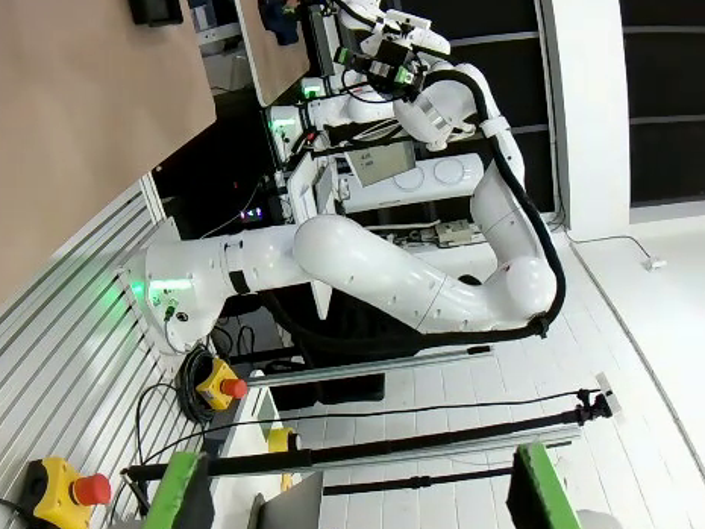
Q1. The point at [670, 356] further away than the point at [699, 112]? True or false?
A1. false

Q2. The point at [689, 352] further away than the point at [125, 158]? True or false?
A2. true

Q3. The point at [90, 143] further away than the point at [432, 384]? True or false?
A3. false

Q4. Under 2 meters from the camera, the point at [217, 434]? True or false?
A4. true

